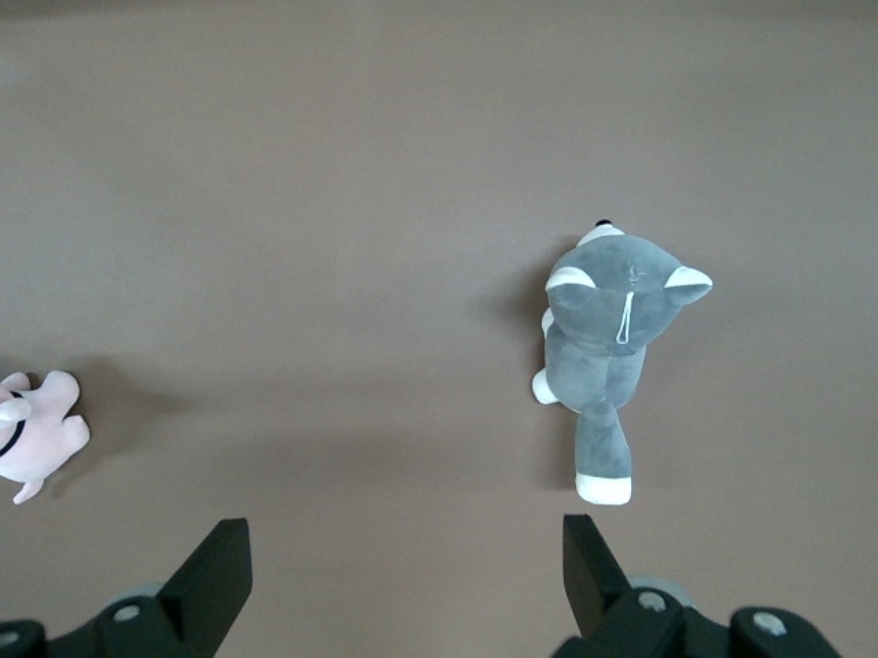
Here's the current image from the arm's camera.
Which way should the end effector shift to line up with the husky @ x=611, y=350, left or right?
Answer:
Horizontally, the husky @ x=611, y=350 is offset from the gripper to the right.
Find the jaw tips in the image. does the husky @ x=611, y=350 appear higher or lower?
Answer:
The husky @ x=611, y=350 is higher in the image.
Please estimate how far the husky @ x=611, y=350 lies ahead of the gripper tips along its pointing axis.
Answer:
For the fingertips to be even with the husky @ x=611, y=350, the arm must advance 32.2 centimeters.
